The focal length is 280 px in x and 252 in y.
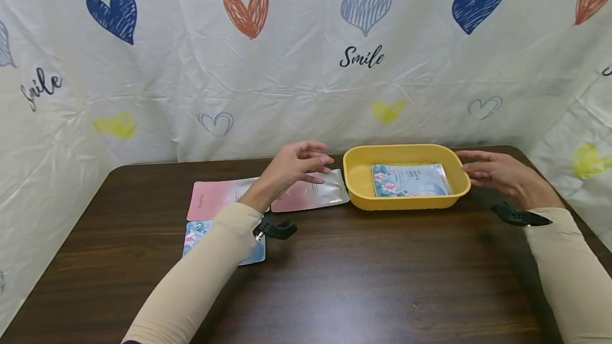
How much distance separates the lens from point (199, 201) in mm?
619

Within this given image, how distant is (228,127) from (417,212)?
0.459 meters

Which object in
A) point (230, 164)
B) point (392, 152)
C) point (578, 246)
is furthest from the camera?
point (230, 164)

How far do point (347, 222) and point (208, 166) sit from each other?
38.6 cm

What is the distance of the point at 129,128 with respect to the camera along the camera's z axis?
2.216 ft

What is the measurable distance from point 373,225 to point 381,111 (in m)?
0.282

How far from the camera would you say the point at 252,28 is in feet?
1.571

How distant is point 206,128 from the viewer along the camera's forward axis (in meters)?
0.647

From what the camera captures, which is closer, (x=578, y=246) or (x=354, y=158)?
(x=578, y=246)

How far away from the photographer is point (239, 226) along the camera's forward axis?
415 millimetres

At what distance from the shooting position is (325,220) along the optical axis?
58.1cm

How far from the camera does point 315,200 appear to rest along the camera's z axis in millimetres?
599

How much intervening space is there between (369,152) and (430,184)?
0.162m

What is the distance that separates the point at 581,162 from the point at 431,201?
0.310 metres

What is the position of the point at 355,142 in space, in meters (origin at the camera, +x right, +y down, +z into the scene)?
(0.127, -0.084, 0.720)

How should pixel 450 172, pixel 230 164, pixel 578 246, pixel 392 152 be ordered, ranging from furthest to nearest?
pixel 230 164 → pixel 392 152 → pixel 450 172 → pixel 578 246

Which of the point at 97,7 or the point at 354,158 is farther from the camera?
the point at 354,158

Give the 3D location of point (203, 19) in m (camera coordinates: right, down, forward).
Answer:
(-0.169, -0.283, 0.482)

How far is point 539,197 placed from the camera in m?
0.419

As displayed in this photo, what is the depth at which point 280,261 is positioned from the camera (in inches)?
20.00

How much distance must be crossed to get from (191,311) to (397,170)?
1.595ft

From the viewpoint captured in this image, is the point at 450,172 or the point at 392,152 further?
the point at 392,152

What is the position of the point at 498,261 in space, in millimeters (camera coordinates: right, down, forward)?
(340, 176, 479)
